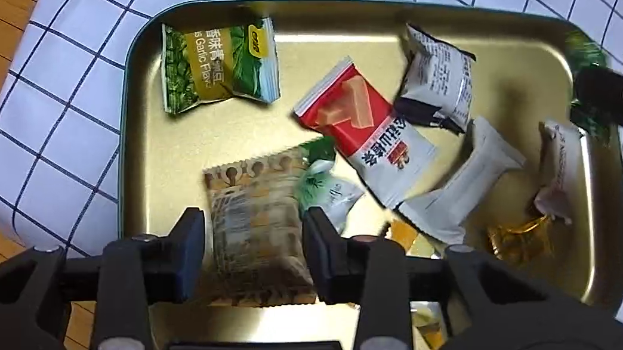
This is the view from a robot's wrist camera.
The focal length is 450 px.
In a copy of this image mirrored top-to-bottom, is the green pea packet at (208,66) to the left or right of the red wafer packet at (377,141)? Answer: left
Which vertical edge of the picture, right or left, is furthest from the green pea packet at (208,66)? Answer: right
